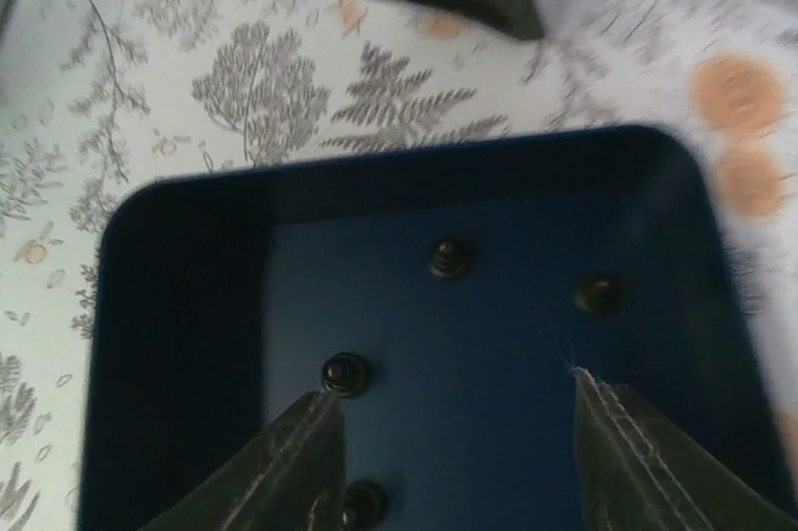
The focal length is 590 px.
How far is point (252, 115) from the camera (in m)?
0.253
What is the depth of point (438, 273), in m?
0.224
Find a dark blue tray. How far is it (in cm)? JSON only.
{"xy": [267, 275], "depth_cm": 22.7}
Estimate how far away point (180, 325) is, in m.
0.220
